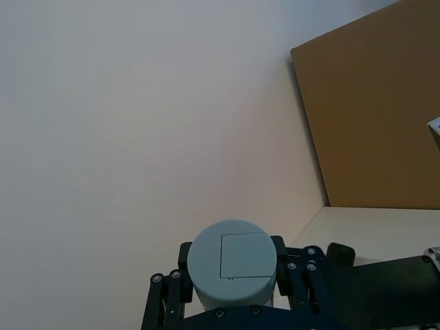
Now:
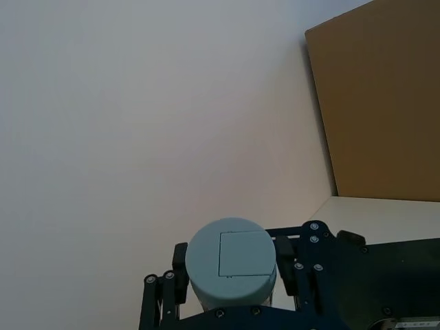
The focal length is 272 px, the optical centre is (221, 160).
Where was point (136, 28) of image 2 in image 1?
[128, 56]
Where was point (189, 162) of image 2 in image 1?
[183, 181]
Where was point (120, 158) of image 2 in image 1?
[116, 181]
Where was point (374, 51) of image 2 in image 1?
[356, 67]
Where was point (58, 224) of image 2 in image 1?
[56, 248]
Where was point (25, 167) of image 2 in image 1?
[24, 194]
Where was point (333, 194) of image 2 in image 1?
[325, 205]
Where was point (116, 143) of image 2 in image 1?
[111, 166]
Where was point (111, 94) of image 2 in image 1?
[106, 119]
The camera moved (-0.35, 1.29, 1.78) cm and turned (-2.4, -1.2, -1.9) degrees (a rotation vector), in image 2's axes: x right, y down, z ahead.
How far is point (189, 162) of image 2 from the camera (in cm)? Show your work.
In image 1: (183, 181)
Lens distortion: small
Without the rotation = (183, 181) rotated by (2.4, 1.2, 1.9) degrees = (188, 168)
Disparity in y = 168 - 162 = 6 px, too small to triangulate
Depth by eye ~ 52.0 cm
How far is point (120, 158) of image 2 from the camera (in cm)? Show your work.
In image 1: (116, 181)
Lens distortion: small
Without the rotation = (116, 181) rotated by (2.4, 1.2, 1.9) degrees = (122, 166)
Disparity in y = 166 - 158 = 8 px, too small to triangulate
Depth by eye ~ 43.1 cm
